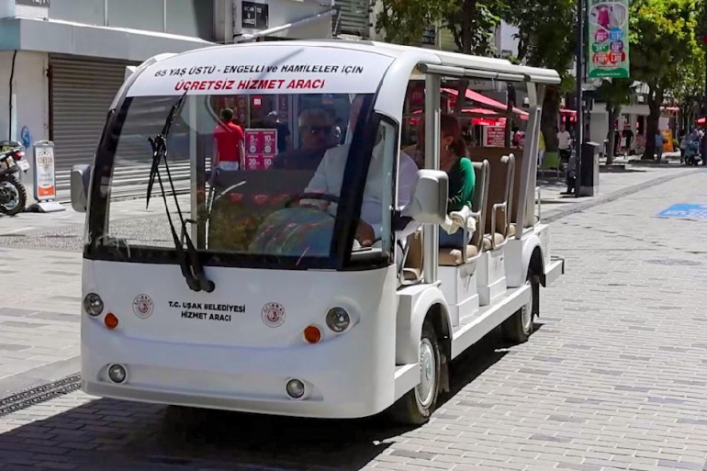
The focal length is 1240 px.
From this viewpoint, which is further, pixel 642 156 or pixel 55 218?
pixel 642 156

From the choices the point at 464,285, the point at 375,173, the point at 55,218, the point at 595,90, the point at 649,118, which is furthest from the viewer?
the point at 649,118

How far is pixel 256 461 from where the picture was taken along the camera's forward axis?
20.8 feet

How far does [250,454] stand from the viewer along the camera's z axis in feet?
21.3

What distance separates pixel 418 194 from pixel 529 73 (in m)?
3.06

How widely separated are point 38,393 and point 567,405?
333cm

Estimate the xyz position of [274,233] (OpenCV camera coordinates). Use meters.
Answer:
(-0.40, -0.01, 6.27)

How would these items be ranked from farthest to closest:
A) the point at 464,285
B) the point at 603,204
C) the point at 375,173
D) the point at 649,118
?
1. the point at 649,118
2. the point at 603,204
3. the point at 464,285
4. the point at 375,173

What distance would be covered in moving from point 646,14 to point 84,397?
31.3 m

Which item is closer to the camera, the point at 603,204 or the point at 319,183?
the point at 319,183

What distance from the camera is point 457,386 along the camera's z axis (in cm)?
819

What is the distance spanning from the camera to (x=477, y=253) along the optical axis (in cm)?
819

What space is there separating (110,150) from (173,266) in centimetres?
79

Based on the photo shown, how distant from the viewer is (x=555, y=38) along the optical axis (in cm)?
3392

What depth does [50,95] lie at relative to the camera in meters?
22.2

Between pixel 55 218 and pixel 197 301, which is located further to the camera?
pixel 55 218

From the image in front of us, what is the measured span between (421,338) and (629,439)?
1.27 m

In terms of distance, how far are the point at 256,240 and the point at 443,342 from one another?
5.12 feet

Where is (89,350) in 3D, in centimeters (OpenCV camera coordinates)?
(-139, 61, 650)

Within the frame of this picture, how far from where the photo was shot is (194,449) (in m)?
6.57

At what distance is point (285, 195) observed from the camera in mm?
6349

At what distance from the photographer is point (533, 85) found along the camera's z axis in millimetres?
9261

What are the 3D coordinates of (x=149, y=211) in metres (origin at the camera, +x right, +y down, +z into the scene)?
(-1.08, -0.13, 6.50)
